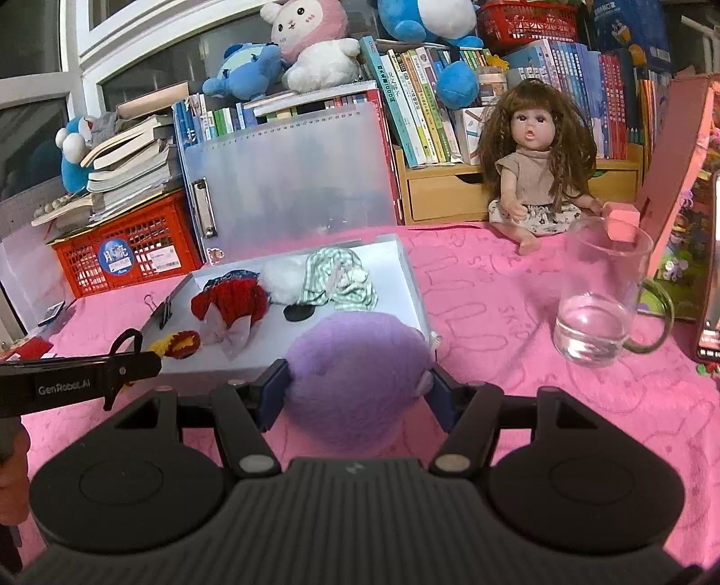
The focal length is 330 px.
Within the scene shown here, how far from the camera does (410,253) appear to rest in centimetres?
44.8

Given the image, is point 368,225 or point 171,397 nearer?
point 171,397

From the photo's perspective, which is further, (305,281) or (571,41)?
(571,41)

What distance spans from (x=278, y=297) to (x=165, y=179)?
0.309 meters

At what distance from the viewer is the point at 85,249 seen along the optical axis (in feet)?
1.755

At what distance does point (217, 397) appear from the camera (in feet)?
0.274

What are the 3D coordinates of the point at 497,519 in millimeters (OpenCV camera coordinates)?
(23, 37, 40)

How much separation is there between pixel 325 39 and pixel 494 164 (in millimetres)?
372

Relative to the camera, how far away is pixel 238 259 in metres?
0.525

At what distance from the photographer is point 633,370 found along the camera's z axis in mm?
192

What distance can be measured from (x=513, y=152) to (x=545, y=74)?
190mm

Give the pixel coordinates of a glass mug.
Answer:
(603, 293)

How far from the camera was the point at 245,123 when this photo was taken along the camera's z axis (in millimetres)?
491

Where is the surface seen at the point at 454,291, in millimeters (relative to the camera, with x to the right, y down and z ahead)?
(105, 6, 347)

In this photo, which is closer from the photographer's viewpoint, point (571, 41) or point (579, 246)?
point (579, 246)

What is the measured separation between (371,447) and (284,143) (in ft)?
1.560

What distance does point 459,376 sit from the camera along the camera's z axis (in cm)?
24.1

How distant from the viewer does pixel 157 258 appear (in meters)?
0.542

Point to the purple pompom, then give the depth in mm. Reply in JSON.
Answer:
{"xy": [356, 374], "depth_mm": 122}
